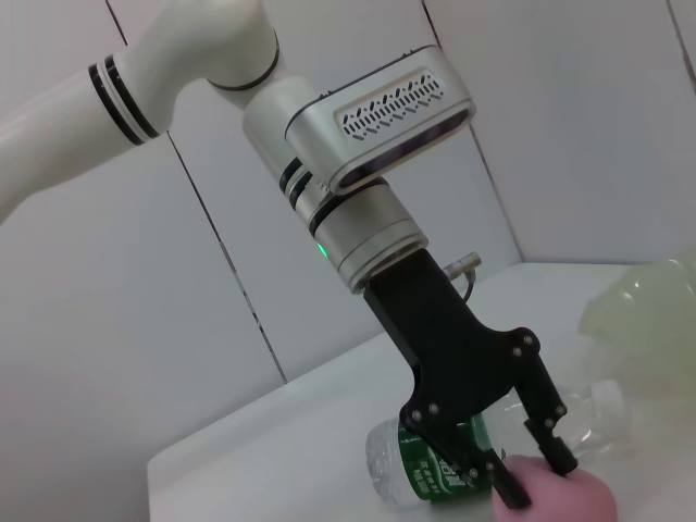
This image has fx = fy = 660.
### Work out how far the spot at <296, 245> is from the camera's viewpoint.
924 mm

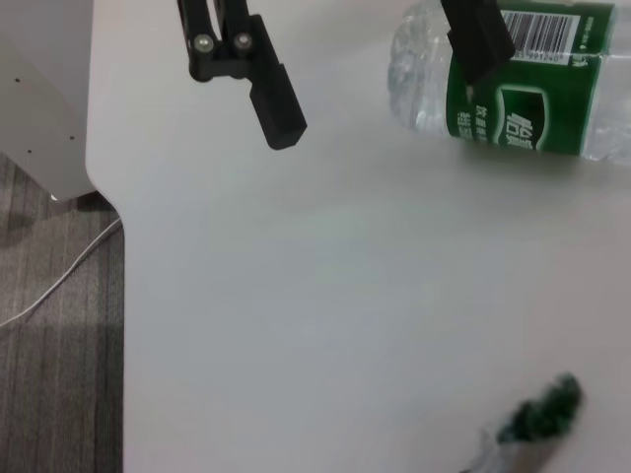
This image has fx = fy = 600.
### Work out how far the spot at <603, 66> is from the camera's viewpoint.
222 mm

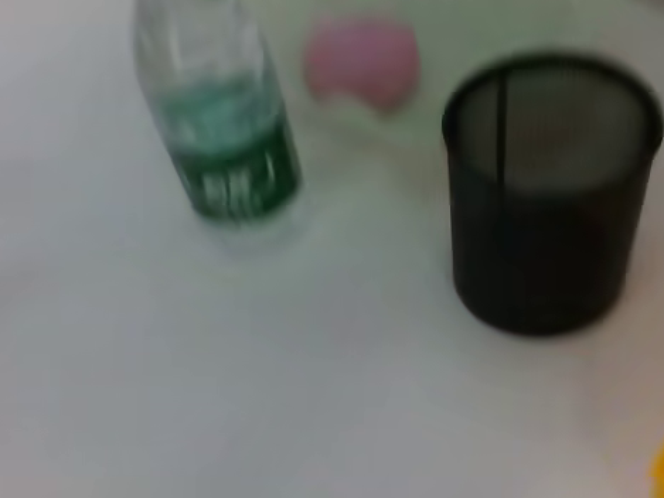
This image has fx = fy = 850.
### Work out how far the bottle @ <218, 103> is from the camera's viewpoint.
372 mm

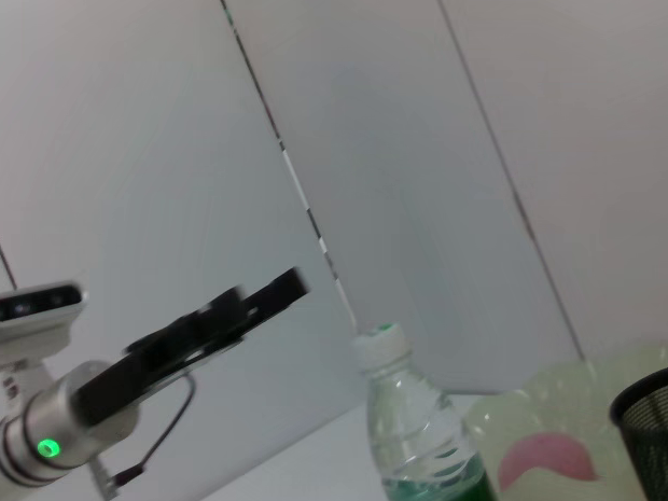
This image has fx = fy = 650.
### Work out how far the spot at <353, 142> is from the camera's viewpoint.
835 mm

